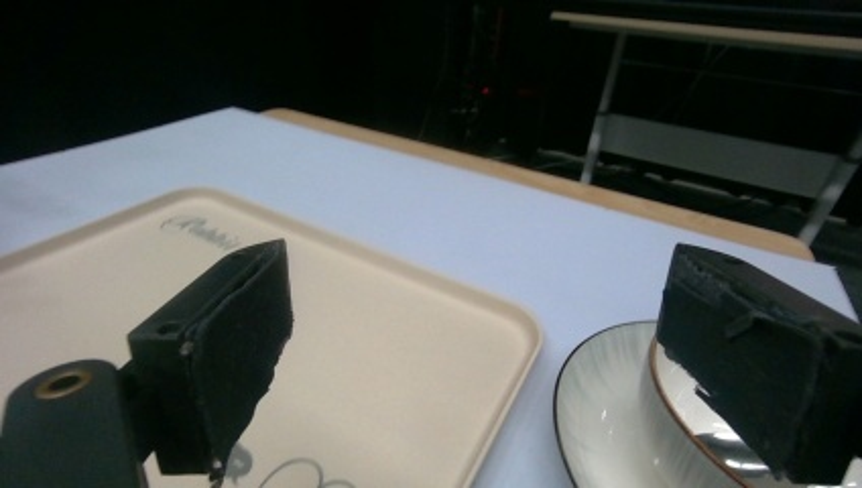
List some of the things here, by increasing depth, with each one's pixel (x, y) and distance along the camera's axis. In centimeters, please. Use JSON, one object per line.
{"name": "white plate", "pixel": [602, 440], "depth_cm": 21.8}
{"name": "white bowl", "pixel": [625, 413], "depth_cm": 23.1}
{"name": "beige tray", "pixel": [391, 373], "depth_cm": 27.0}

